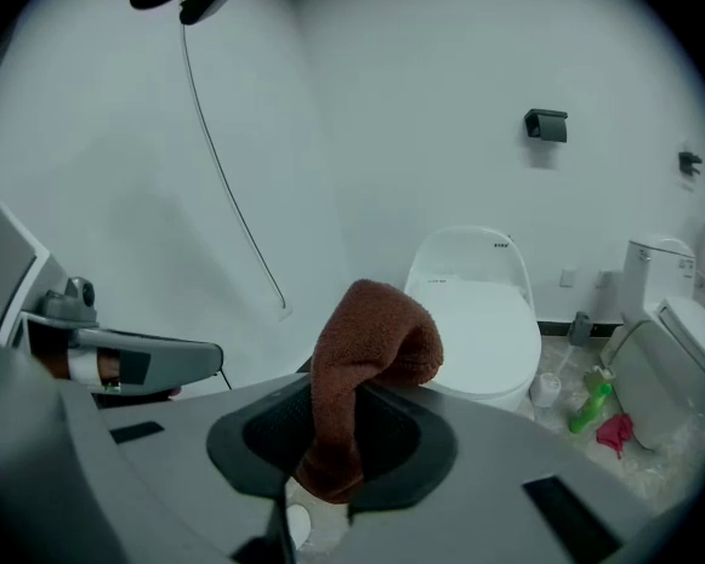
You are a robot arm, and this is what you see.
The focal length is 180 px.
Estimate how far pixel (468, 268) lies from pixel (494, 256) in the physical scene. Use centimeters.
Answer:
10cm
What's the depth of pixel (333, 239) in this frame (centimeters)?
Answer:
104cm
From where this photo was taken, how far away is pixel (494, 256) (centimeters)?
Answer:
54cm
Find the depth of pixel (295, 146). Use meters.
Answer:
0.73m
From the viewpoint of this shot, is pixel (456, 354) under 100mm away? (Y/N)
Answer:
N
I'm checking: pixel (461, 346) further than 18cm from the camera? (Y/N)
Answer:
Y
